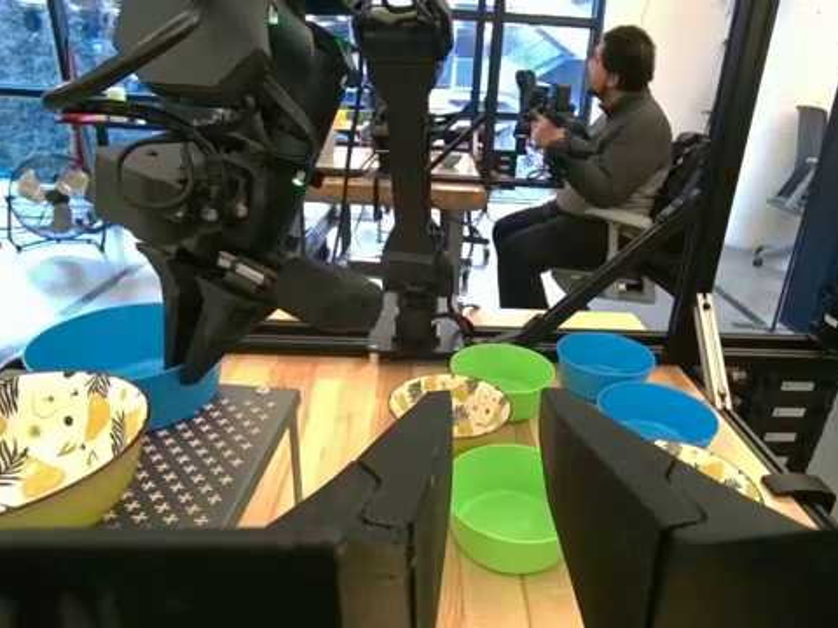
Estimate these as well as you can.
In the image, the green bowl at (517, 513) is, relative to the white floral mini bowl at (13, 452), on the right.
Camera depth of the white floral mini bowl at (13, 452) relative to the green bowl at (517, 513): closer.
The vertical direction in the image that takes the gripper away from the green bowl at (517, 513) is up.
